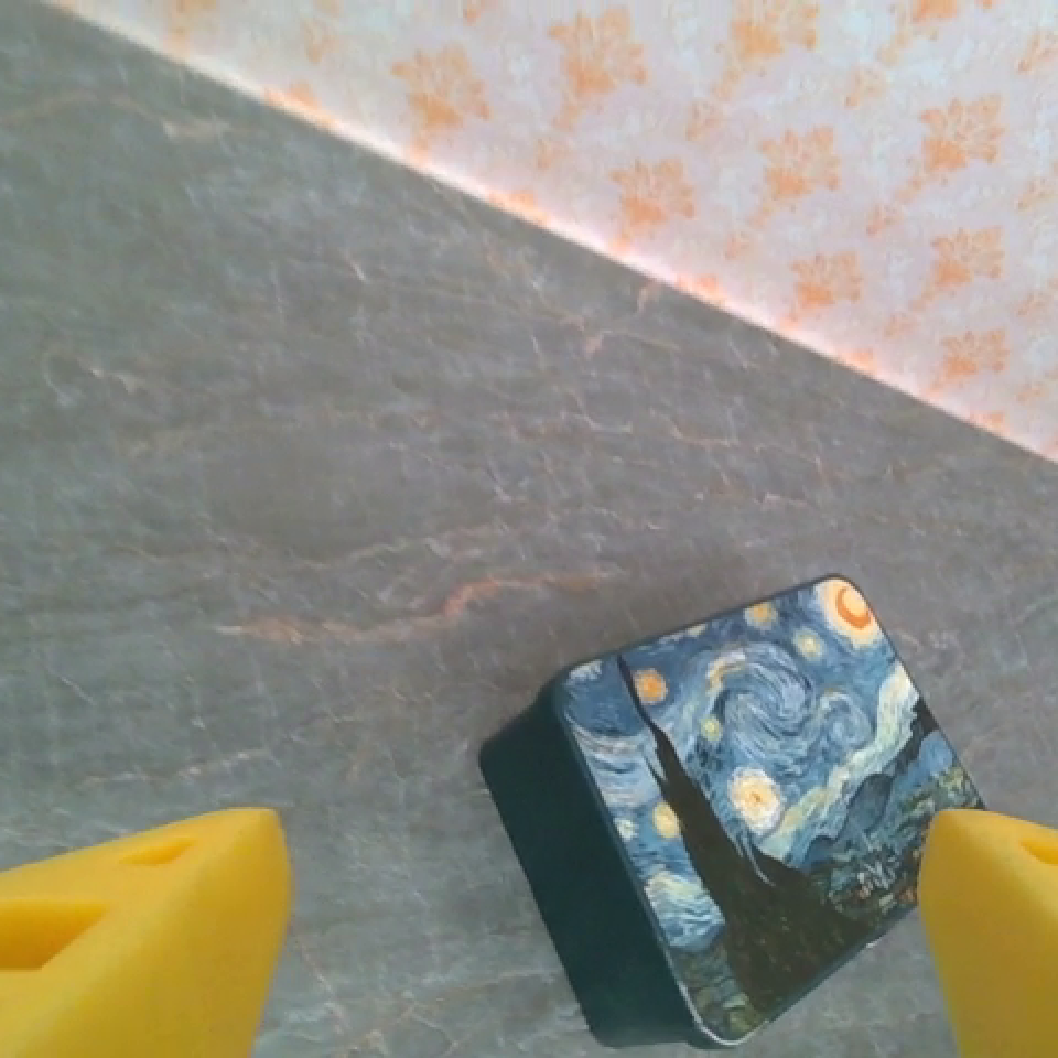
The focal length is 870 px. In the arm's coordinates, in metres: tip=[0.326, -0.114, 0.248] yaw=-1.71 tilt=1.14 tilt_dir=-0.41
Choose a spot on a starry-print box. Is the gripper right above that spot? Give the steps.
Starry-print box: at (719, 792)
Where the gripper would land: (225, 1035)
Offset right in the image ≈ 0.136 m
Offset up in the image ≈ 0.076 m
Image right, in the arm's axes = (cos(yaw), sin(yaw)) = (cos(-1.71), sin(-1.71)) = (-0.139, -0.990)
Image up, in the arm's axes = (-sin(yaw), cos(yaw)) = (0.990, -0.139)
Move = offset right × image right + offset up × image up = 0.136 × (-0.139, -0.990) + 0.076 × (0.990, -0.139) = (0.056, -0.145) m
Goal = tip + move = (0.326, -0.114) + (0.056, -0.145) = (0.382, -0.259) m
Length of the move = √(0.056² + (-0.145)²) = 0.155 m
Lined up (within 0.02 m)? 0.155 ≥ 0.02, so no
